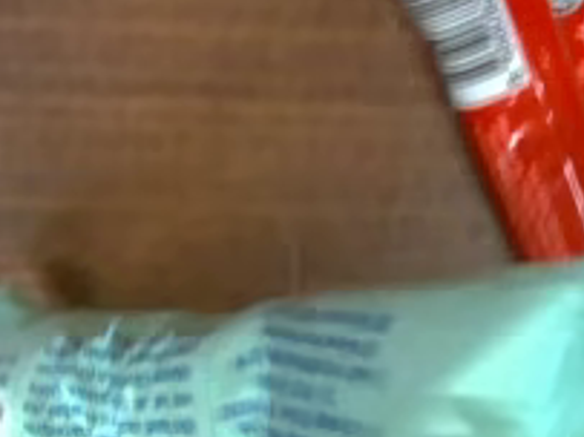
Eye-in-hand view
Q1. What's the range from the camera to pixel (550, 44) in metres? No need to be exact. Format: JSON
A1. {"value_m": 0.15}

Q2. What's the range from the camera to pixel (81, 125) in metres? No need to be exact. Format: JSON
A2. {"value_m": 0.15}

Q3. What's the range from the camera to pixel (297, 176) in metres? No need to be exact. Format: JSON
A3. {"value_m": 0.16}

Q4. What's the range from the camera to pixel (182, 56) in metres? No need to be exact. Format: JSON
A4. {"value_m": 0.15}

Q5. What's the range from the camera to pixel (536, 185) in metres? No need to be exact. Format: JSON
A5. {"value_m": 0.16}

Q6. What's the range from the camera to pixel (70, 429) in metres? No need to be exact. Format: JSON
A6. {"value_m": 0.12}

